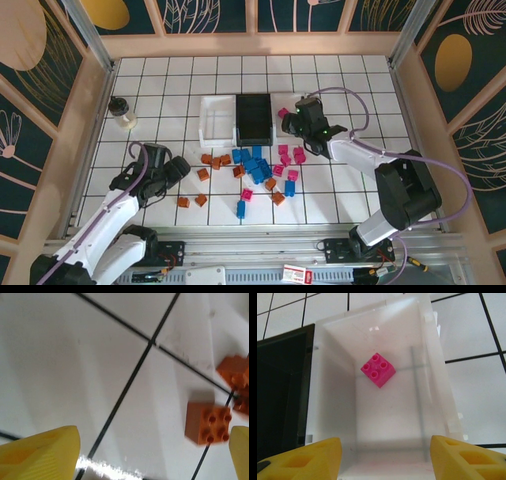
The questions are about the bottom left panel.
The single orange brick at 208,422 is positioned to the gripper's right.
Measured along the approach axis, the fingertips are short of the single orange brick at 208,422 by 5.1 cm.
